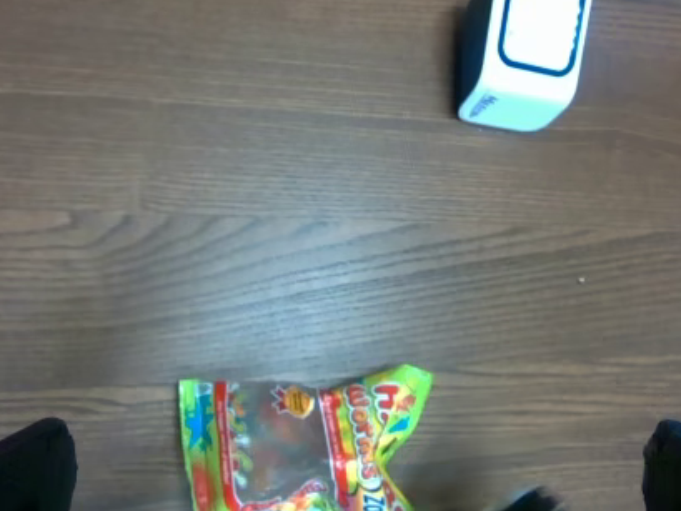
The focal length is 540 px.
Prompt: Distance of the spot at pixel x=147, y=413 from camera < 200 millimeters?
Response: nope

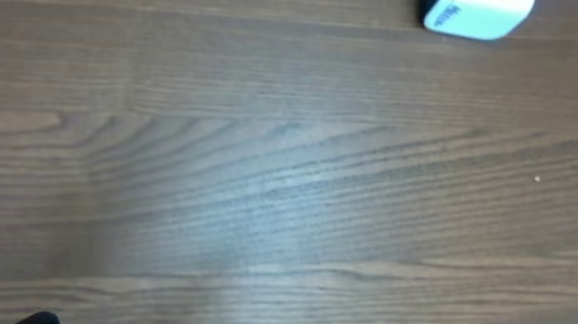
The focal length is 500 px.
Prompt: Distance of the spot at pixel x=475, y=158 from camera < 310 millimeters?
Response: nope

